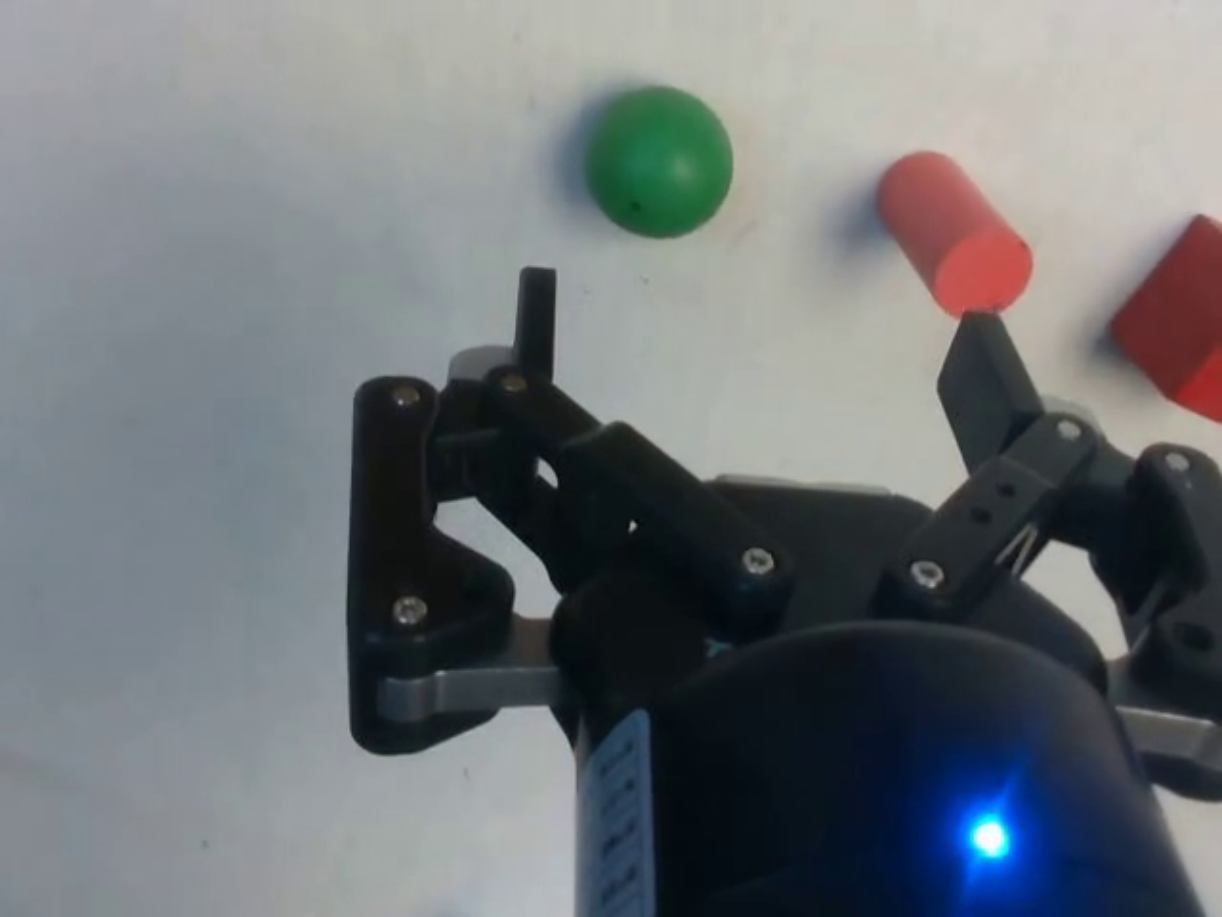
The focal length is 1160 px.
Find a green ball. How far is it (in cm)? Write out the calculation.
Location: (659, 157)
Opposite edges: (626, 229), (693, 95)
Size in pixels = sqrt((693 - 626)^2 + (229 - 95)^2) = 150 px
Real size ≈ 4.2 cm
Distance from the camera = focal length * real size / size in pixels = 1160 * 4.2 / 150 = 32.5 cm
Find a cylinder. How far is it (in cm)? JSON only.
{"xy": [974, 262], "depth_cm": 33.2}
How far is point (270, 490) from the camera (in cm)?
43.1
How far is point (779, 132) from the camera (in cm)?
36.6
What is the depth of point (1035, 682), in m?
0.119
